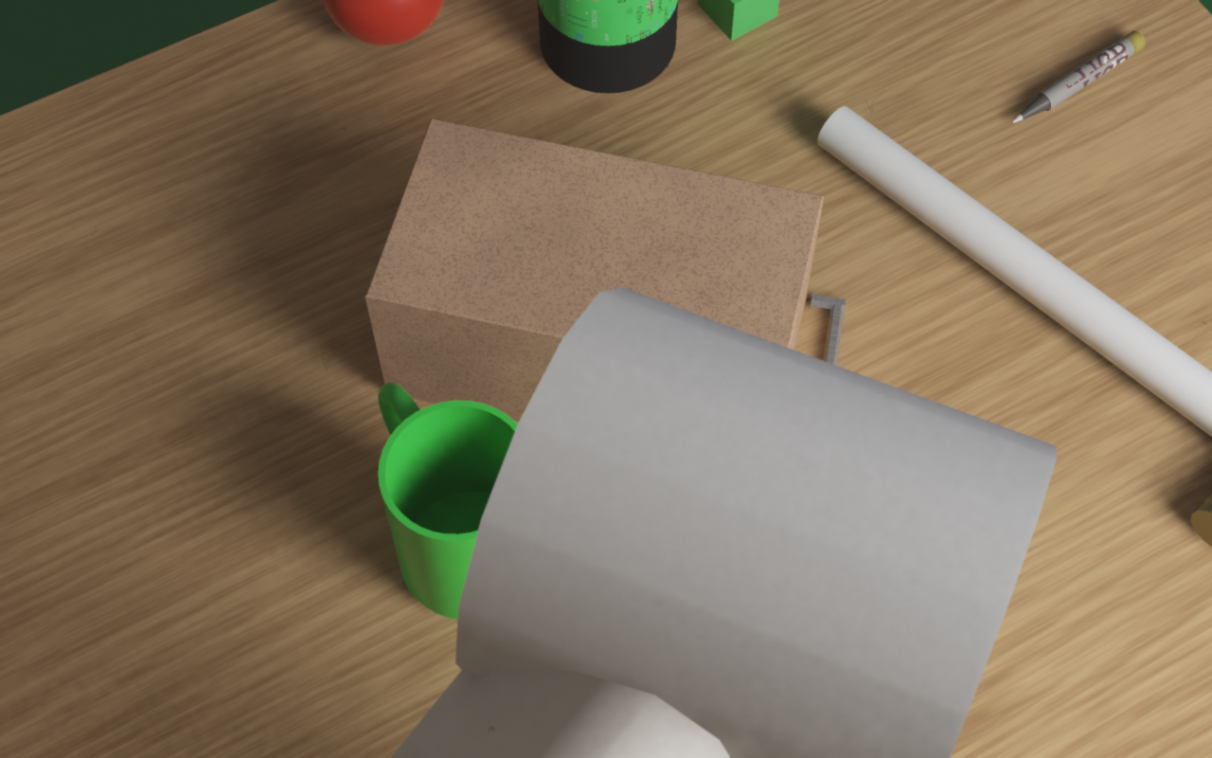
Give the depth of the marker near x=1084, y=75 relative to the camera. Roughly is fine. Don't use digits.

Ninety-seven centimetres

Find the distance between the mug near x=438, y=488 and the camera. Roughly is fine. Don't use digits.

Eighty-five centimetres

Of the box near x=562, y=240 and the spot at pixel x=859, y=582, which is a longer way from the camera?

The box near x=562, y=240

Depth of the spot at pixel x=1141, y=68 from the viewer? Roughly is fine. Don't use digits.

Ninety-nine centimetres

Need depth of the spot at pixel x=855, y=109 from the camera. Roughly is fine. Don't use digits.

Ninety-seven centimetres

What's the camera depth reading for the hex key near x=833, y=324? Roughly is fine. Don't use digits.

Ninety centimetres

